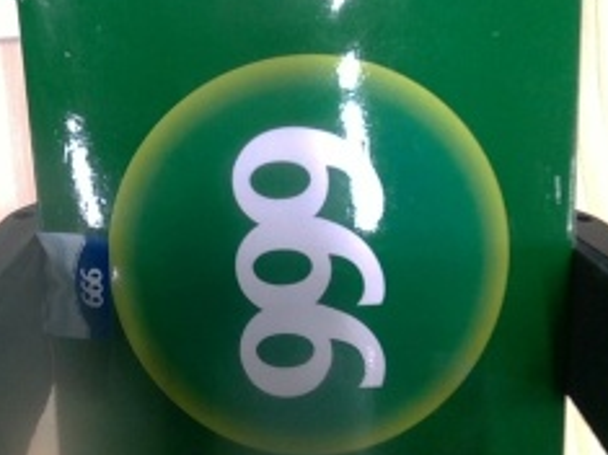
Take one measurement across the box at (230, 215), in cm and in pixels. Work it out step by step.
True size ≈ 7.5 cm
Endpoints: (42, 215), (570, 215)
Size in pixels = 570 - 42 = 528 px
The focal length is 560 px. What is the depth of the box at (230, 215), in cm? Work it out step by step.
Depth = focal length * true size / size in pixels = 560 * 7.5 / 528 = 8.0 cm
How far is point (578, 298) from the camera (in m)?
0.080
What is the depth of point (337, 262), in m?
0.076
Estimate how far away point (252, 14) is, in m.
0.073
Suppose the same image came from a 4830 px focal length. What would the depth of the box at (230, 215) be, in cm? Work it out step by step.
Depth = focal length * true size / size in pixels = 4830 * 7.5 / 528 = 68.6 cm
